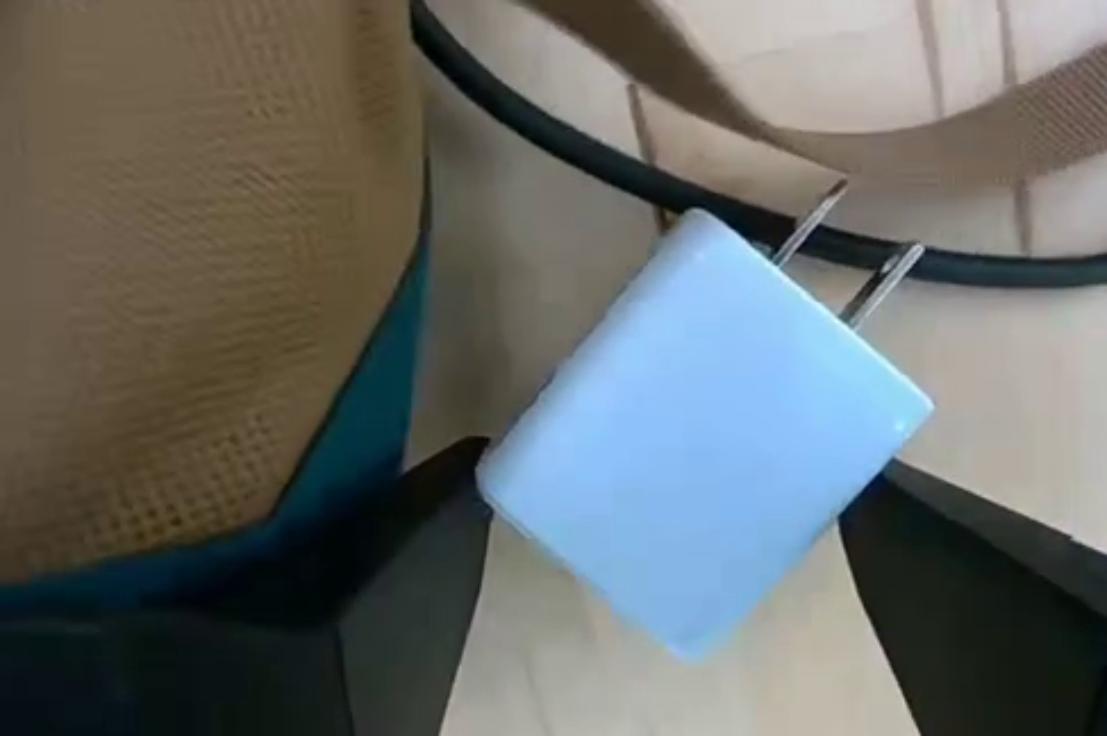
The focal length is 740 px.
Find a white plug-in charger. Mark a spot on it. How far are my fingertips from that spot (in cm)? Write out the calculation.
Where the fingertips would meet: pixel (649, 483), depth ~ 11.0 cm
White plug-in charger: pixel (723, 414), depth ~ 8.3 cm
Forward = object depth - fingertip depth = 8.3 - 11.0 = -2.7 cm
Right of the fingertips ~ 0.6 cm
Down from the fingertips ~ -1.2 cm
Straight-line distance = sqrt(forward**2 + right**2 + down**2) = sqrt((-2.7)**2 + 0.6**2 + (-1.2)**2) = 3.0 cm
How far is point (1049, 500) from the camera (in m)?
0.123
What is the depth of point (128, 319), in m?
0.065
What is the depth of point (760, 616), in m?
0.126
